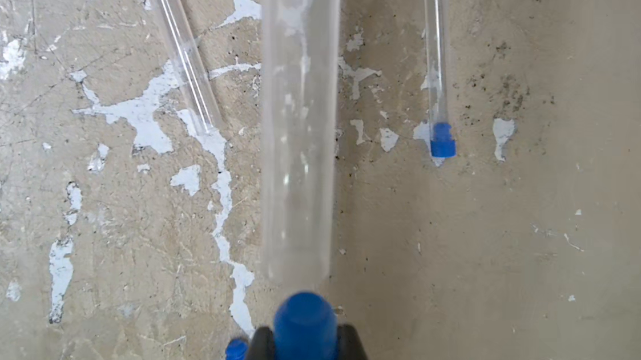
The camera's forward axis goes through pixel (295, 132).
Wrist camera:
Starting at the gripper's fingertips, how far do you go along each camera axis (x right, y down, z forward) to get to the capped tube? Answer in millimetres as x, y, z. (90, -122, 160)
